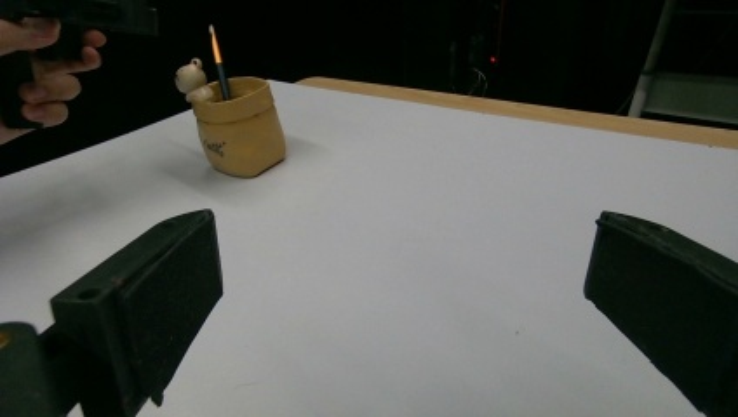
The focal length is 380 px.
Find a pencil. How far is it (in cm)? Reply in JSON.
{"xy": [223, 91], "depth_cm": 35.9}
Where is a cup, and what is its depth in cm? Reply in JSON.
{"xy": [239, 127], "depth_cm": 33.5}
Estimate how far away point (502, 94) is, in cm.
186.2
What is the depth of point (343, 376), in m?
0.18
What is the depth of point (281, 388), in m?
0.18
